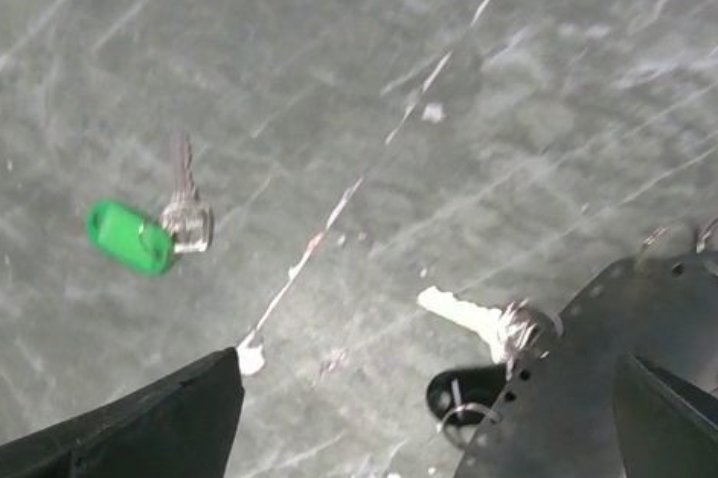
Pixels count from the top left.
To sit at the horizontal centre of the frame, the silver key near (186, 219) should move right.
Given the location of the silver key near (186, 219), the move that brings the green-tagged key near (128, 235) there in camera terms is 27mm right, 6mm up and 4mm back.
